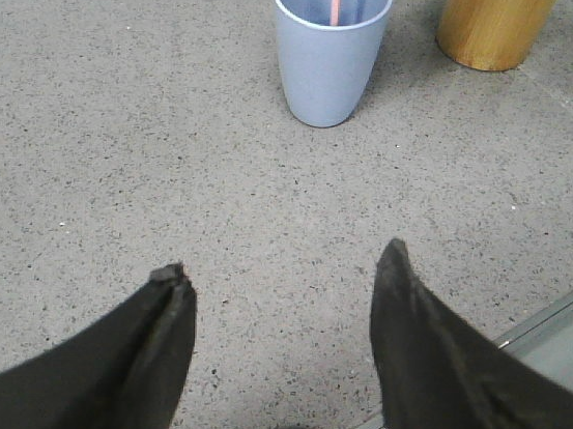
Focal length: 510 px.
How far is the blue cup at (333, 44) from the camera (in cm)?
34.8
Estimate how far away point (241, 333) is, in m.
0.308
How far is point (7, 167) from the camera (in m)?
0.373
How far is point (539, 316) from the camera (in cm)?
32.0
